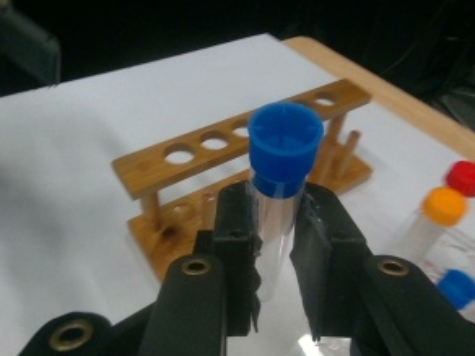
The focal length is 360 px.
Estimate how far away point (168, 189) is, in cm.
34.5
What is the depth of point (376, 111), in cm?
47.0
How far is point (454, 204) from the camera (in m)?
0.190
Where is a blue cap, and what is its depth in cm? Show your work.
Location: (285, 125)
Edges: (285, 103), (285, 197)
Size in pixels = 197 - 103 = 94 px
Real size: about 2.0 cm
Distance = focal length * real size / size in pixels = 360 * 2.0 / 94 = 7.7 cm
